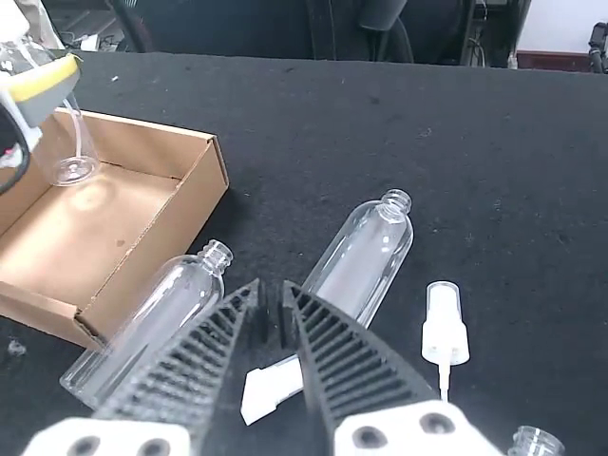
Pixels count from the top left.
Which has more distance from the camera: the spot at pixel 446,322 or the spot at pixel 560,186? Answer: The spot at pixel 560,186
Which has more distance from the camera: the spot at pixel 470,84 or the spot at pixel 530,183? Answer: The spot at pixel 470,84
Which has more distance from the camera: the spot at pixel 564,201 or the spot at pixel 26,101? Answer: The spot at pixel 564,201
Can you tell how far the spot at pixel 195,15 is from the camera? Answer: 61.2 cm
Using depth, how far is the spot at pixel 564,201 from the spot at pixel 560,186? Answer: 1.3 cm
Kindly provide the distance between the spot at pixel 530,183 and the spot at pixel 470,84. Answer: 11.4 cm
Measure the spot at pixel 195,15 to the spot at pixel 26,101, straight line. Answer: 44.1 cm
